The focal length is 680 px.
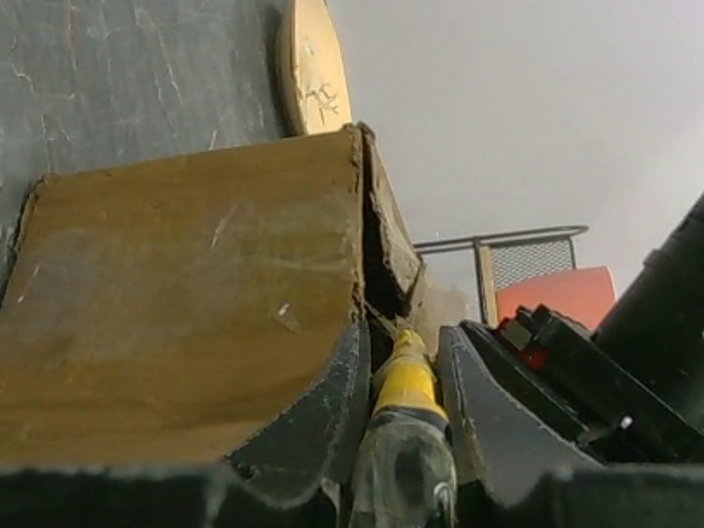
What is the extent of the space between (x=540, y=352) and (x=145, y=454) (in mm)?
124

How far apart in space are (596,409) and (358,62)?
71.0 centimetres

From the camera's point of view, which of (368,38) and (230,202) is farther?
(368,38)

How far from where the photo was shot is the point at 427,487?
74 mm

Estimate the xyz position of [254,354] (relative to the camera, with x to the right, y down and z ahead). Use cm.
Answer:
(-2.9, 2.7, 20.8)

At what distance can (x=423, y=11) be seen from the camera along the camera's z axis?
0.826 m

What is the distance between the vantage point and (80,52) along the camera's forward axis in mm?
321

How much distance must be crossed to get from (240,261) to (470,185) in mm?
620

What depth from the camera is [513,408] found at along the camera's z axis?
9.4 centimetres

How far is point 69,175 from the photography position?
0.908ft

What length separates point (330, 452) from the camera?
81 millimetres

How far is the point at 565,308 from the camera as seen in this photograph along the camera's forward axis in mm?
581

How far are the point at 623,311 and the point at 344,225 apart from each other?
0.099 m

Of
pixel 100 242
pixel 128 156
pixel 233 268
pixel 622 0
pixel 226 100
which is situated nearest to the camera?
pixel 233 268

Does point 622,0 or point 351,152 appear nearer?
point 351,152

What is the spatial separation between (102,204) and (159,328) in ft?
0.213

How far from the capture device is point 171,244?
24.0 centimetres

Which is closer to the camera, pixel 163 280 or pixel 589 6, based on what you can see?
pixel 163 280

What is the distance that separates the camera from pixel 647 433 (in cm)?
19.3

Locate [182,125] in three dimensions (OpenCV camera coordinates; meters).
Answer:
(-0.101, -0.083, 0.412)

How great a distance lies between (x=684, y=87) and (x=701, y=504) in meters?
0.847

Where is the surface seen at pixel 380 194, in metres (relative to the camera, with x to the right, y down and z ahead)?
(0.010, -0.025, 0.241)

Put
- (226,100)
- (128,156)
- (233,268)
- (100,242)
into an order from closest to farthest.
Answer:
(233,268) → (100,242) → (128,156) → (226,100)
